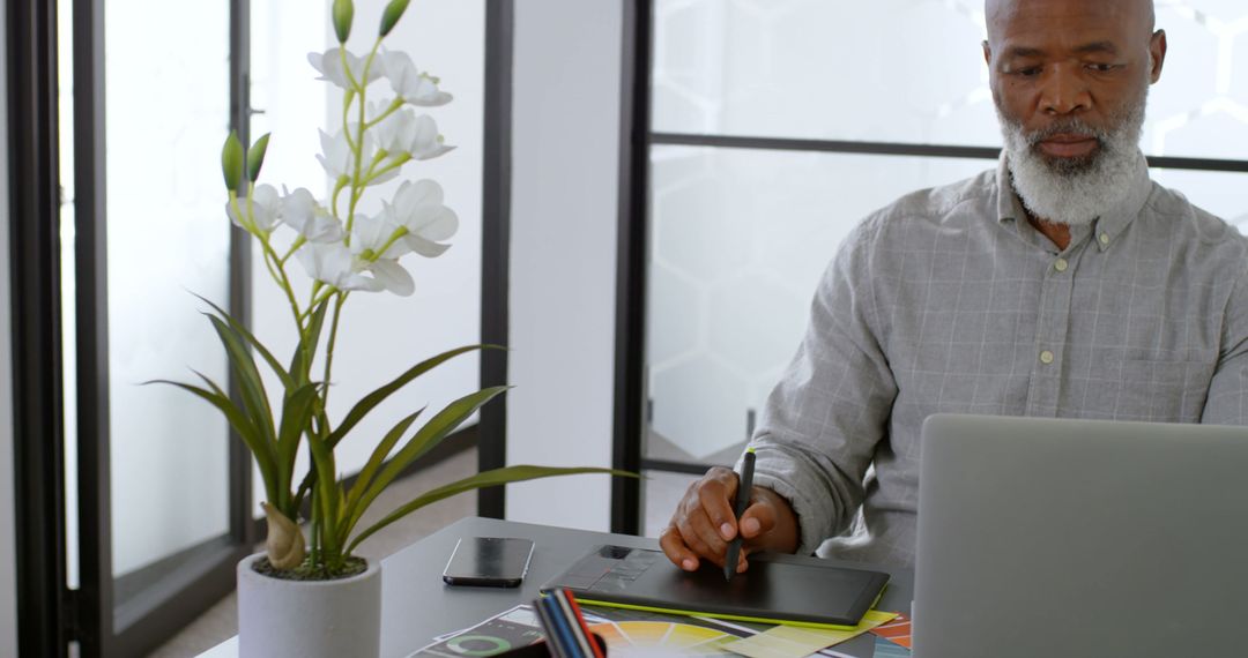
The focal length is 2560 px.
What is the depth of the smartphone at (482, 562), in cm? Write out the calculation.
Edges: (448, 560), (530, 563)
Actual span parallel to the image plane ≈ 6.9 cm
Span in pixels = √((530 − 448)² + (563 − 560)²) = 82 px
Distance = focal length × actual span / span in pixels = 2560 × 6.9 / 82 = 215.4 cm
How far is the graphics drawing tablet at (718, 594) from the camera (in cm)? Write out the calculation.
Edges: (556, 576), (879, 600)
Actual span parallel to the image plane ≈ 26.4 cm
Span in pixels = √((879 − 556)² + (600 − 576)²) = 324 px
Distance = focal length × actual span / span in pixels = 2560 × 26.4 / 324 = 208.6 cm
